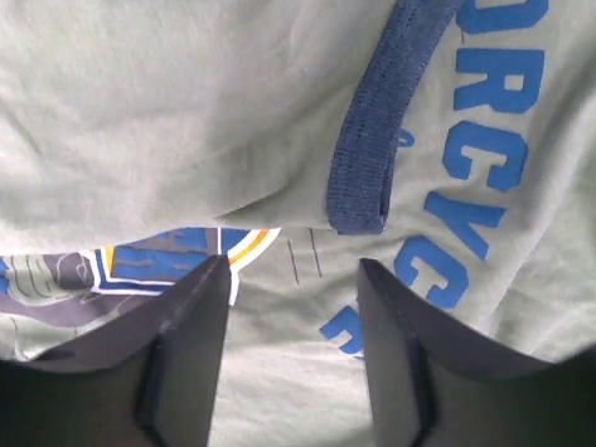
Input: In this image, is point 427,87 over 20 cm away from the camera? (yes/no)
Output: No.
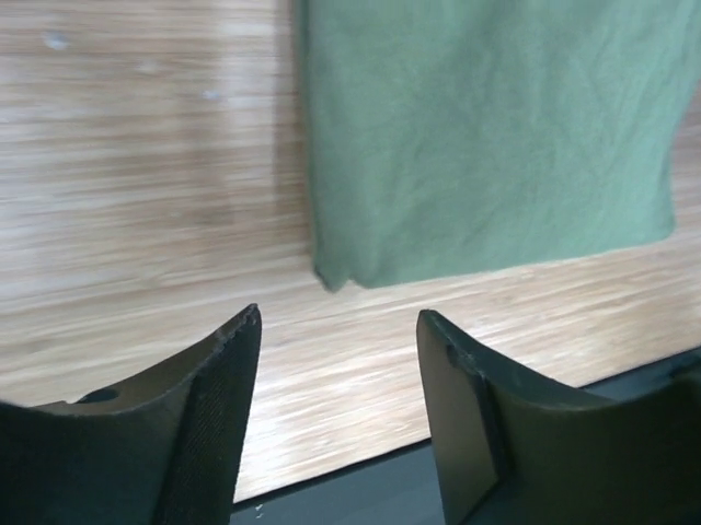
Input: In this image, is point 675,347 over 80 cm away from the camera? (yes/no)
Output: No.
